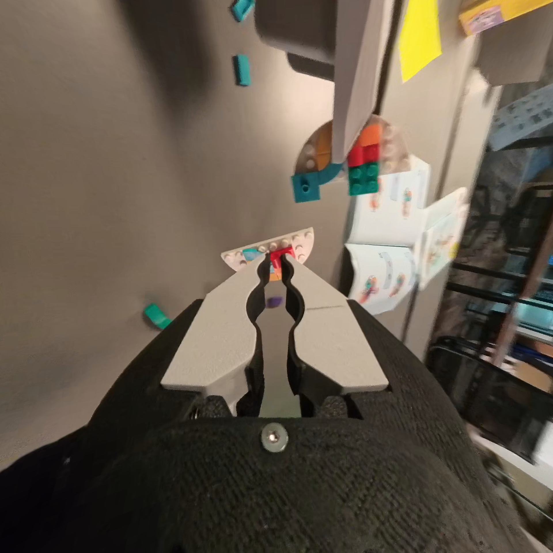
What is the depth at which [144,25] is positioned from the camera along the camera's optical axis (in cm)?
12.8

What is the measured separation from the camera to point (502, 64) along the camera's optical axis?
395 millimetres

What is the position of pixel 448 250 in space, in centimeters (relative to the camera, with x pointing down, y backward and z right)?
(-5.7, -50.9, 37.7)

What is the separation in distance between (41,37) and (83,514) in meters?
0.183

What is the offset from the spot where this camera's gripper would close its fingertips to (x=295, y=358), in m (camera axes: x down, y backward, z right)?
(0.039, 0.081, 0.006)

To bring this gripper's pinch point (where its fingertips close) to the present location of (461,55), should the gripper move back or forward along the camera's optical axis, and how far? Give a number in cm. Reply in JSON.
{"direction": "forward", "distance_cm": 18.3}

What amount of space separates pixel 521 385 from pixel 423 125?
1.900 metres

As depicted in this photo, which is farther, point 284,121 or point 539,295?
point 539,295

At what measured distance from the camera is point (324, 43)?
9.6cm

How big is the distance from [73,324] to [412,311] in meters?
0.536

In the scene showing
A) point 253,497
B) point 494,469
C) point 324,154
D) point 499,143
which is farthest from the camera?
point 494,469

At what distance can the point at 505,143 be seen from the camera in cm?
166.3

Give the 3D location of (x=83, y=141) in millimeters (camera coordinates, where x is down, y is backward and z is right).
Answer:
(-73, -125, -104)

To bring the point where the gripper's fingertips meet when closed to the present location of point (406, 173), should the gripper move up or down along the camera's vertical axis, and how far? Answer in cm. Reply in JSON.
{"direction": "up", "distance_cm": 13.0}

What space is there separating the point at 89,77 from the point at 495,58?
0.594m

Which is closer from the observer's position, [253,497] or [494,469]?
[253,497]

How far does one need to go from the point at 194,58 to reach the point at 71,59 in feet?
0.215

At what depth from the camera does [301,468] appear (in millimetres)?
46

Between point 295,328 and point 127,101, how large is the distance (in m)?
0.157

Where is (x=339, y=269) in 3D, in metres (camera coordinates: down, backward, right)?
(-0.009, -0.296, 0.081)

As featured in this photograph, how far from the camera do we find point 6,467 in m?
0.143

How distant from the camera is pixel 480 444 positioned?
4.528 m

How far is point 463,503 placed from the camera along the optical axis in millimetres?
41

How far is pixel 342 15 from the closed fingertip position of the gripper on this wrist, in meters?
0.109

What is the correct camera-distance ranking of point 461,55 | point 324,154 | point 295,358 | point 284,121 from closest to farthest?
point 295,358
point 324,154
point 284,121
point 461,55

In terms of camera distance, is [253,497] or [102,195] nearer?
[253,497]

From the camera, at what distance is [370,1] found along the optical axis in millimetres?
78
